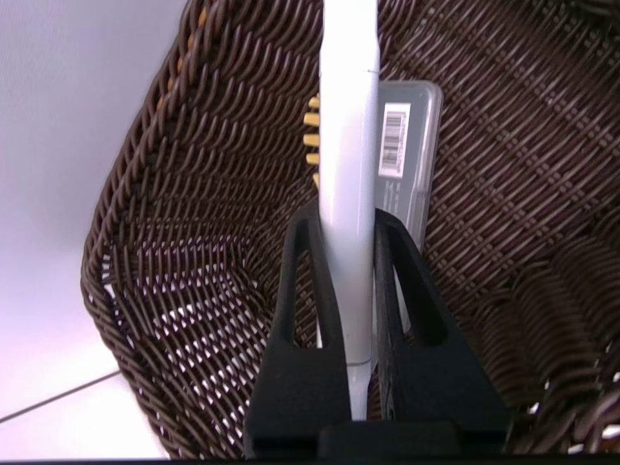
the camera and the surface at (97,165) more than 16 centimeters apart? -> yes
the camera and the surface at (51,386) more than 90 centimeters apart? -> no
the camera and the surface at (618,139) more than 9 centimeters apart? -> yes
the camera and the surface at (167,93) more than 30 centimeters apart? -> no
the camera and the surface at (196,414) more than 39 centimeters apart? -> no
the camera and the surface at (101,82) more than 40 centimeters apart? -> no
